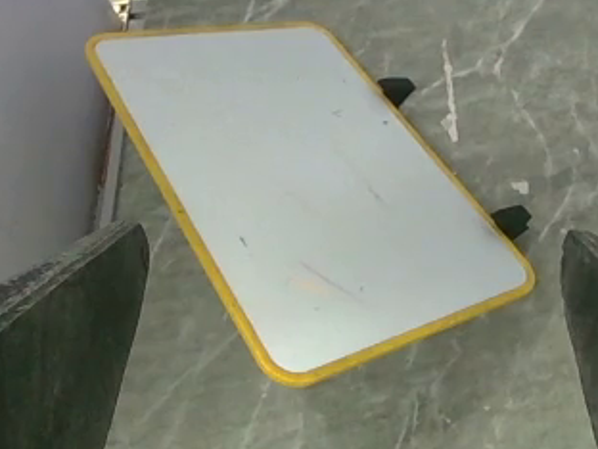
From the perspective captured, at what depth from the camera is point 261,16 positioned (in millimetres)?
688

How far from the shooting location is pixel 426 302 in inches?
17.87

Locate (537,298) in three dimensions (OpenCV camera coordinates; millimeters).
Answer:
(167, 51, 520)

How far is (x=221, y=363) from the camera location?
550 mm

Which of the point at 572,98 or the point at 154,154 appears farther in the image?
the point at 572,98

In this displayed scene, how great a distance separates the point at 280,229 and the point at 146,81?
148 mm

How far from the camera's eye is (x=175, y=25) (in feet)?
2.310

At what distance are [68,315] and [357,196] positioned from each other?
0.394 meters

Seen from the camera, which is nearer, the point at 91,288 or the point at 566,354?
the point at 91,288

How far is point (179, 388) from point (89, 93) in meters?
0.286

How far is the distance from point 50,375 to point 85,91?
1.968 feet

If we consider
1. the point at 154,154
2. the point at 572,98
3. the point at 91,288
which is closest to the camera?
the point at 91,288

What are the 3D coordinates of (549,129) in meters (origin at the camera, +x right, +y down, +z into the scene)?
(0.197, -0.074, 0.575)

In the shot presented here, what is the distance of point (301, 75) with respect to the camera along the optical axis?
0.578 m

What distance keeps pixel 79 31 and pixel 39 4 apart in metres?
0.071

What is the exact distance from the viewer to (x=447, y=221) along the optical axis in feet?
1.675

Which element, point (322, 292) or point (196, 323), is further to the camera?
point (196, 323)

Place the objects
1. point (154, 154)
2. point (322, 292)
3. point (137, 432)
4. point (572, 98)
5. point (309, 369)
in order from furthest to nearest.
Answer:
point (572, 98) → point (137, 432) → point (154, 154) → point (322, 292) → point (309, 369)

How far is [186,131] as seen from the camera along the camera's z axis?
0.493 meters

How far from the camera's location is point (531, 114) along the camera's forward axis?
1.917 feet

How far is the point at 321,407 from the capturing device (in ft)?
1.709

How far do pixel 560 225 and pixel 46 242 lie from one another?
0.383m

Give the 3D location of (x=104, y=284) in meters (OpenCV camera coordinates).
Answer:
(-0.033, 0.010, 0.131)
